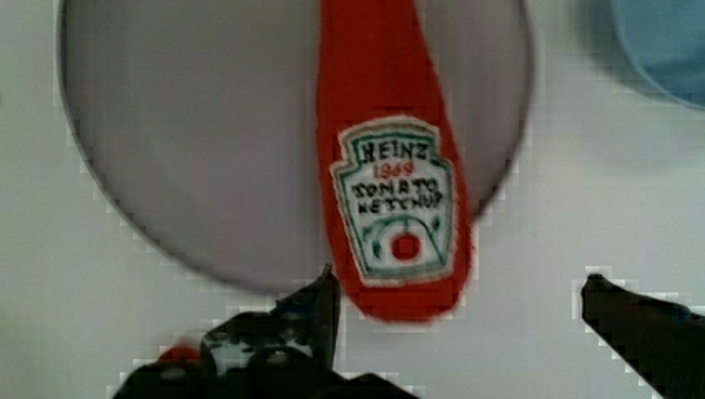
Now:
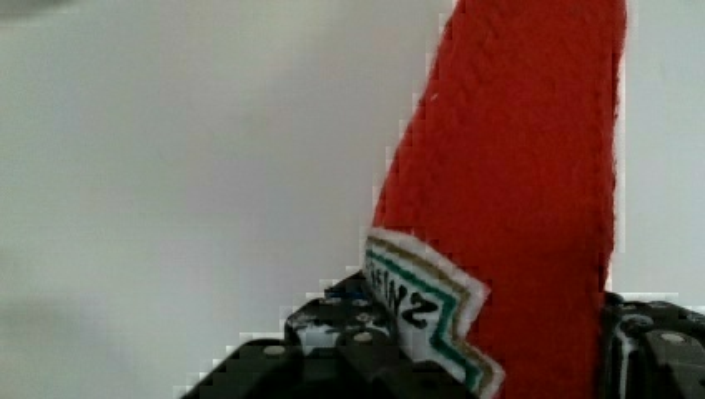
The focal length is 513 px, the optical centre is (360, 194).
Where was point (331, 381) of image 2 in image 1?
on the gripper
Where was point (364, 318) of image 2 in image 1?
on the gripper
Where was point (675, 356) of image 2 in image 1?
on the gripper
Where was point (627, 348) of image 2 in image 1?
on the gripper
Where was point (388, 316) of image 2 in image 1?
on the gripper
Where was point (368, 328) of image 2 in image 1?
on the gripper
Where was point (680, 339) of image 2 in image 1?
on the gripper
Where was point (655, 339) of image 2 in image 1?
on the gripper
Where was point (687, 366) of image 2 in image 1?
on the gripper
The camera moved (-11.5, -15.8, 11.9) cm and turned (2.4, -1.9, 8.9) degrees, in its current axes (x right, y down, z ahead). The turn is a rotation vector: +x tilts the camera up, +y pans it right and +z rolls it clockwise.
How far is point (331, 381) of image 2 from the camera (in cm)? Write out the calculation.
Match in image 1: it moves with the camera, so can't triangulate
Depth ≈ 10.2 cm
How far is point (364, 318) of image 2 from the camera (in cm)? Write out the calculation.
Match in image 1: it moves with the camera, so can't triangulate
Depth ≈ 12.0 cm
